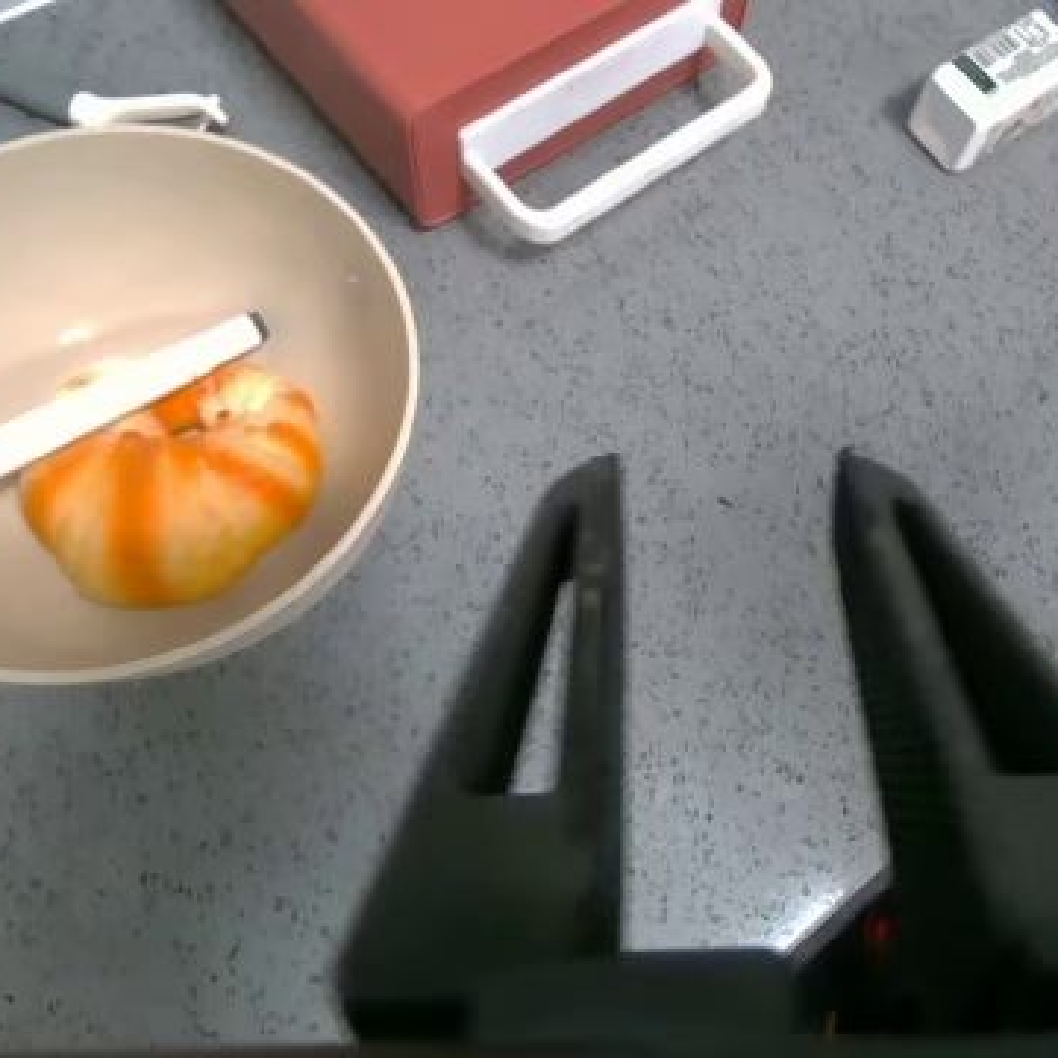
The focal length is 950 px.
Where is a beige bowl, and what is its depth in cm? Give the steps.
Position in the image: (83, 245)
Endpoints: (83, 133), (83, 680)
Size in pixels = 680 − 133 = 547 px
True size ≈ 19.1 cm
Distance from the camera = focal length × true size / size in pixels = 950 × 19.1 / 547 = 33.2 cm
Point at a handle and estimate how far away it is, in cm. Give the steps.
Position in the image: (656, 45)
Endpoints: (580, 62), (651, 180)
Size in pixels = √((651 − 580)² + (180 − 62)²) = 138 px
True size ≈ 6.0 cm
Distance from the camera = focal length × true size / size in pixels = 950 × 6.0 / 138 = 41.3 cm
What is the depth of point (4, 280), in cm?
35.0
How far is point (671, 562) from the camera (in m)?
0.405
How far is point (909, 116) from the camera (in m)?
0.504
